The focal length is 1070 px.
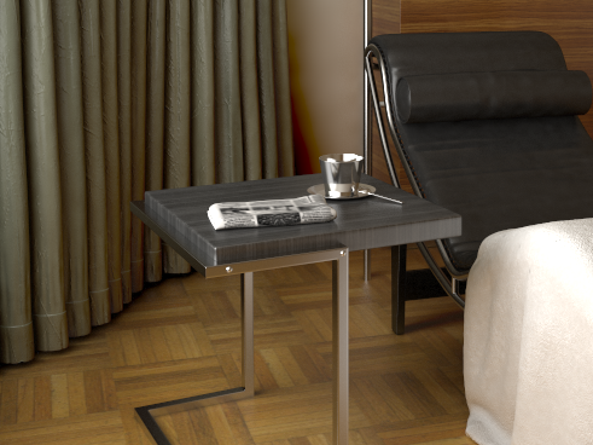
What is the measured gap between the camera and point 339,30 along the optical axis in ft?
13.1

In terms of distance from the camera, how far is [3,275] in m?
2.78

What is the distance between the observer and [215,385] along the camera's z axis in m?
2.71

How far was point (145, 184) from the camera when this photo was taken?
11.0ft

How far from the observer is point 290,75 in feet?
13.1

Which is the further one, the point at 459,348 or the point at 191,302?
the point at 191,302

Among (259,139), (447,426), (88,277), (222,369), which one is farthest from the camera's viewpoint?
(259,139)

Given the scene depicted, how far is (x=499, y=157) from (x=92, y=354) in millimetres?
1188

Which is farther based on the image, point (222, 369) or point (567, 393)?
point (222, 369)

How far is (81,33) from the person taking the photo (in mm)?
2886

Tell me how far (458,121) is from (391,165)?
22 centimetres

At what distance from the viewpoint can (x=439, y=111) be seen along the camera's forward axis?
9.43ft

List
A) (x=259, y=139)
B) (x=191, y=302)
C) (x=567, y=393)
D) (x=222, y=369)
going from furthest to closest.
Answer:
(x=259, y=139)
(x=191, y=302)
(x=222, y=369)
(x=567, y=393)

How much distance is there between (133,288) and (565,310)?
1685 millimetres

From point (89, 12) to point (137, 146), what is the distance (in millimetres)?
499

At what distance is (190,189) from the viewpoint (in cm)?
242

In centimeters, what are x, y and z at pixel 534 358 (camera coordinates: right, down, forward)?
(45, 26, 206)

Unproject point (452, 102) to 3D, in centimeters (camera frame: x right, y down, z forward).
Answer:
(42, -32, 287)

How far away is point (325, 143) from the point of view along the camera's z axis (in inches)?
161

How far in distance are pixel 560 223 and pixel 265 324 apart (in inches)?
47.0

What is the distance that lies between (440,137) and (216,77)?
2.96 feet

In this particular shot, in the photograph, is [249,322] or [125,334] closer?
[249,322]

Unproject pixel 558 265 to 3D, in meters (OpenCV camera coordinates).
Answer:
(0.49, 0.08, 2.01)
